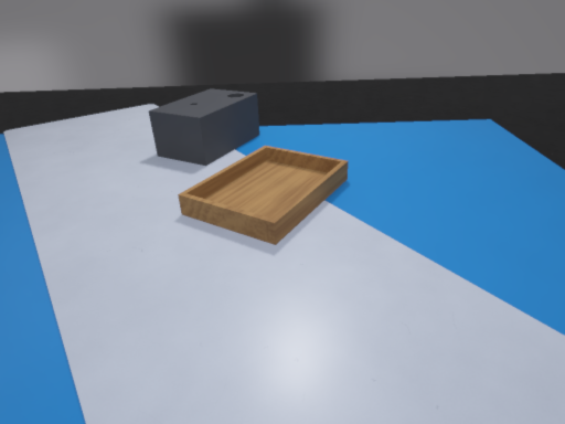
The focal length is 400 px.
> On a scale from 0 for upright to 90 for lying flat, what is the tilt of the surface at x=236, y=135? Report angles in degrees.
approximately 0°
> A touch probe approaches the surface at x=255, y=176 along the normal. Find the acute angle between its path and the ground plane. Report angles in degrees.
approximately 89°
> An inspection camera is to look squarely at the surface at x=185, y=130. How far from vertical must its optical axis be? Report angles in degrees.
approximately 90°
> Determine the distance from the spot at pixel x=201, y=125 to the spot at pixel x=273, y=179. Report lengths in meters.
approximately 0.098 meters
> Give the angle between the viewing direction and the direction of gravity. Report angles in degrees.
approximately 60°
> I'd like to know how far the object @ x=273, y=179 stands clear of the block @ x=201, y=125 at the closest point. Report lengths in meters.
approximately 0.052 meters
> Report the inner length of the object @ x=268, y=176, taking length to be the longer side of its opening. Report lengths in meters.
approximately 0.120 meters
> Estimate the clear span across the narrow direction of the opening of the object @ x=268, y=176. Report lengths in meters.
approximately 0.087 meters
